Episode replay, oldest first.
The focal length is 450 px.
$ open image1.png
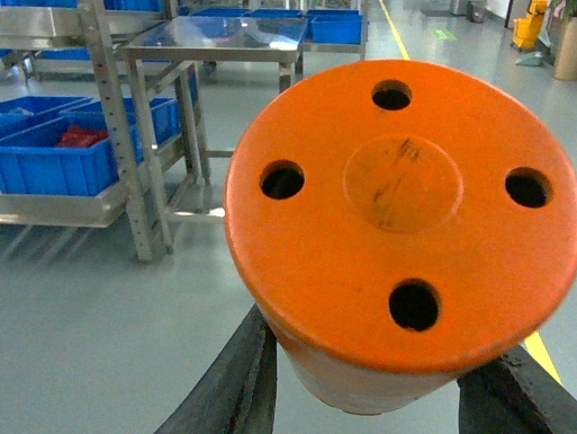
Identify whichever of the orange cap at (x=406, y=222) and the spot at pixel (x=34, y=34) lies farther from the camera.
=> The spot at pixel (x=34, y=34).
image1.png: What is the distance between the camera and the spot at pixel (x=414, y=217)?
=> Approximately 0.067 m.
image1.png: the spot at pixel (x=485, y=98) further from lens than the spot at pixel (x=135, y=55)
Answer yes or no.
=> No.
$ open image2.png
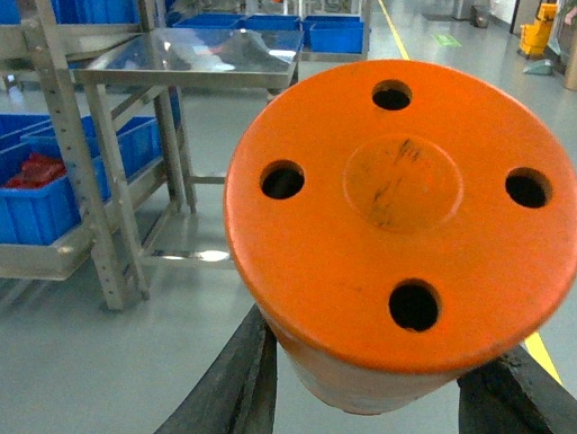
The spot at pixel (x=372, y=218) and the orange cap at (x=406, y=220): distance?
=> Approximately 0.005 m.
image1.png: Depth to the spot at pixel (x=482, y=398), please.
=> Approximately 0.078 m.
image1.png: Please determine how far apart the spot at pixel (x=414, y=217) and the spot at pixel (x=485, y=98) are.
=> Approximately 0.021 m.
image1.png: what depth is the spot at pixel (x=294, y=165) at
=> Approximately 0.068 m.
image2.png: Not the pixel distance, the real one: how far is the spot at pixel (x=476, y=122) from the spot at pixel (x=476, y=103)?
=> Approximately 0.003 m.
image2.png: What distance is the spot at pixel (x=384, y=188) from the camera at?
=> Approximately 0.067 m.
